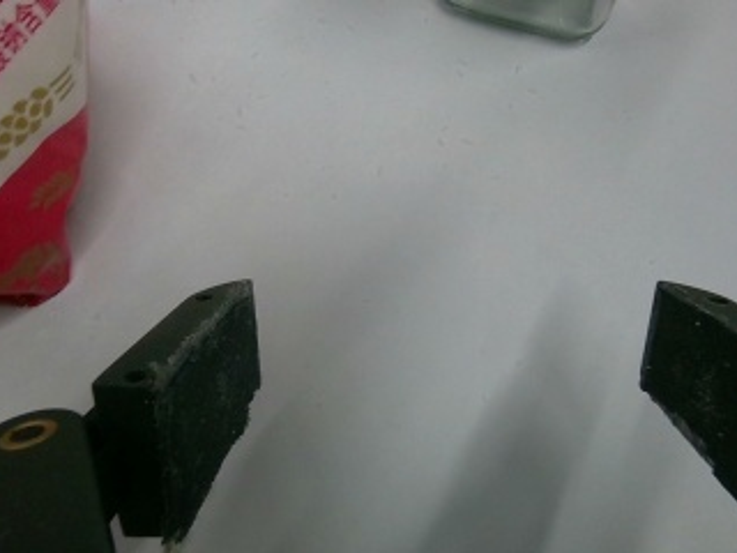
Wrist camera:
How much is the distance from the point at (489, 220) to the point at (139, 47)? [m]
0.138 m
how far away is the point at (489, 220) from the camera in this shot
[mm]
149 mm
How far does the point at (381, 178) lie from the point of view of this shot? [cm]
15.5 cm
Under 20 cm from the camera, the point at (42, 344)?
yes
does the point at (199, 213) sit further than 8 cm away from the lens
yes
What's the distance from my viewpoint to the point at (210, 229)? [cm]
14.2 cm
